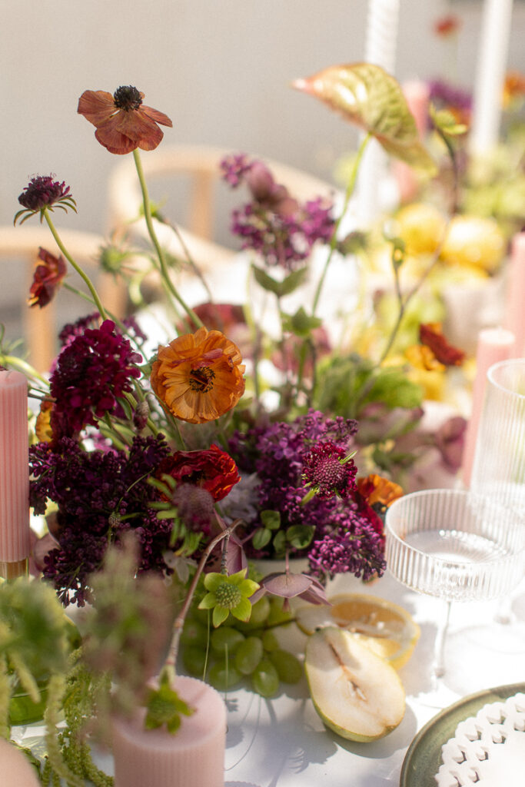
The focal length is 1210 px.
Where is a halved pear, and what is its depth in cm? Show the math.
Location: (353, 686)
Endpoints: (314, 633), (387, 733)
Size in pixels = sqrt((387 - 314)**2 + (733 - 633)**2) = 124 px
Real size ~ 7.7 cm
Distance = focal length * real size / size in pixels = 1210 * 7.7 / 124 = 75.1 cm
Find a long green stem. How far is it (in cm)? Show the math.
Location: (158, 244)
Endpoints: (133, 152), (197, 327)
Size in pixels = sqrt((197 - 133)**2 + (327 - 152)**2) = 186 px
Real size ~ 11.6 cm
Distance = focal length * real size / size in pixels = 1210 * 11.6 / 186 = 75.5 cm
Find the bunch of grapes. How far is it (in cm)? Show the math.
Location: (240, 649)
Endpoints: (181, 642), (300, 662)
Size in pixels = sqrt((300 - 181)**2 + (662 - 642)**2) = 121 px
Real size ~ 8.0 cm
Distance = focal length * real size / size in pixels = 1210 * 8.0 / 121 = 80.0 cm
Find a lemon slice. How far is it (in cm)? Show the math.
Location: (366, 623)
Endpoints: (300, 608), (417, 639)
Size in pixels = sqrt((417 - 300)**2 + (639 - 608)**2) = 121 px
Real size ~ 8.3 cm
Distance = focal length * real size / size in pixels = 1210 * 8.3 / 121 = 83.0 cm
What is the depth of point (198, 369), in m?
0.68
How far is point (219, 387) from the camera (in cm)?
68.9
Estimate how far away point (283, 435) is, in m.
0.79
